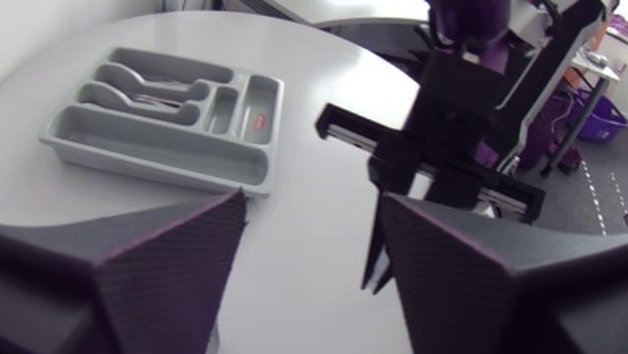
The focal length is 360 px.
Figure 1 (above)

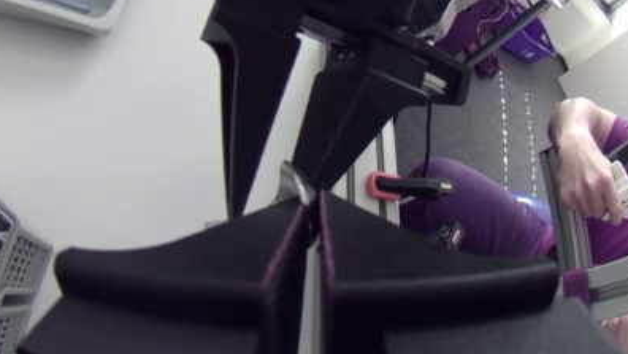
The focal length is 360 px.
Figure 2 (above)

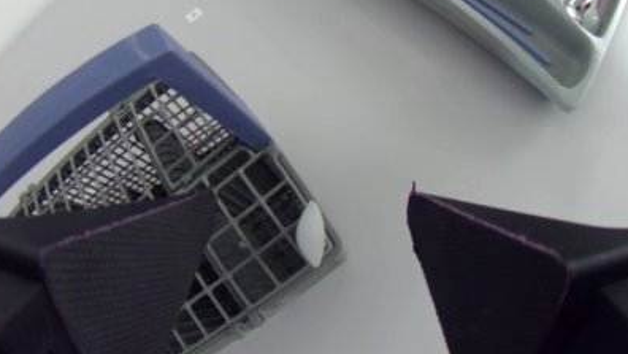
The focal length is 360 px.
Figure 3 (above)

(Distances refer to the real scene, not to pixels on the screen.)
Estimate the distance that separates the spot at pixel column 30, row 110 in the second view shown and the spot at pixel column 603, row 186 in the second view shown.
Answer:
approximately 67.6 cm
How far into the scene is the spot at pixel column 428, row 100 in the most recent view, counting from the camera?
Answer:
approximately 29.6 cm
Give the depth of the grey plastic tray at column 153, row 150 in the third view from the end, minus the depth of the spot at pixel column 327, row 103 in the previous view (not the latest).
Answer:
37.4 cm
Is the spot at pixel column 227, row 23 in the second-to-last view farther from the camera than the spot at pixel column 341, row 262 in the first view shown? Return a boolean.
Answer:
false
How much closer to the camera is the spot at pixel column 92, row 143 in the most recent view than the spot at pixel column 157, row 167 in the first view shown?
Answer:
24.8 cm
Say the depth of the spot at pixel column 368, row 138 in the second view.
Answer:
approximately 14.0 cm
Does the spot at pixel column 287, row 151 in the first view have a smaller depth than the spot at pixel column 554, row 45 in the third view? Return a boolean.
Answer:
false
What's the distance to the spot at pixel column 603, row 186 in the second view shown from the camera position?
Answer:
approximately 37.0 cm
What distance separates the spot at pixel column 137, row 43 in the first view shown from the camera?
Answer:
approximately 72.2 cm
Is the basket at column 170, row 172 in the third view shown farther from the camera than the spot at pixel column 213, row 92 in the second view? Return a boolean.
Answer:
false
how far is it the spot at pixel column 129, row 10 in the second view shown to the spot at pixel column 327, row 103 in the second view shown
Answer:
approximately 33.9 cm
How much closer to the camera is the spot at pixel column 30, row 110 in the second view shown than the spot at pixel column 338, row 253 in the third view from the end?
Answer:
20.3 cm
